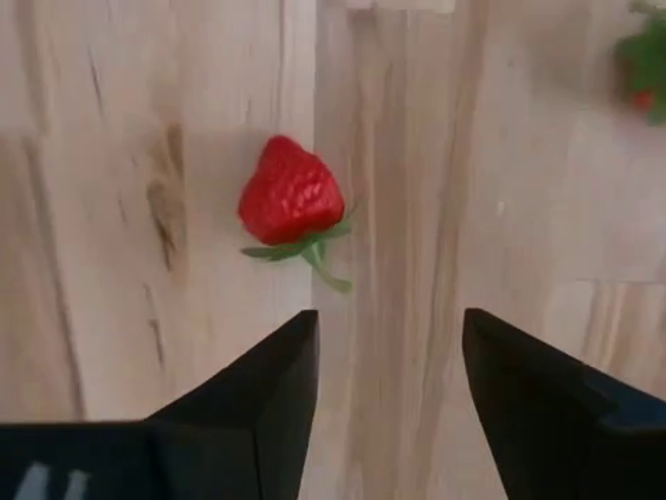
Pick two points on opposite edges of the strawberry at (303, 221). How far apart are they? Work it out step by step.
Real span ≈ 3.0 cm
Endpoints: (289, 258), (325, 166)
Span in pixels = √((325 - 289)² + (258 - 166)²) = 99 px
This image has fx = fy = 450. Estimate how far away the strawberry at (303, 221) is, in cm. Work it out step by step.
Distance from the camera = focal length × real span / span in pixels = 450 × 3.0 / 99 = 13.6 cm
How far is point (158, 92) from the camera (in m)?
0.15
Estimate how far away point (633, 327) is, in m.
0.17
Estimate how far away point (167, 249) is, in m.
0.16
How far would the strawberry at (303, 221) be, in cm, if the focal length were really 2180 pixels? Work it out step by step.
Distance from the camera = focal length × real span / span in pixels = 2180 × 3.0 / 99 = 66.1 cm
